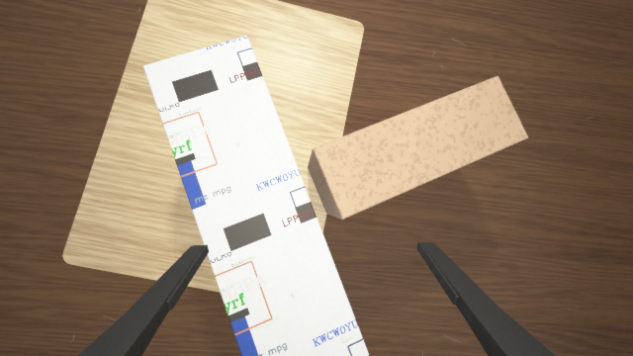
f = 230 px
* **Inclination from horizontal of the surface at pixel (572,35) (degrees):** 0
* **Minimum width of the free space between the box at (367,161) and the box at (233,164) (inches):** 0.6
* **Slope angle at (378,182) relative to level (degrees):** 0
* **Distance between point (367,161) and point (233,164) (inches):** 3.7
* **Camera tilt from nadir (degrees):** 8
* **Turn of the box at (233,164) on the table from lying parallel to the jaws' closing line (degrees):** 69
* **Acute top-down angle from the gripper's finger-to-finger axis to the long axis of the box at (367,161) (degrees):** 22
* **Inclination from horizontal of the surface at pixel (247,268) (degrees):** 0
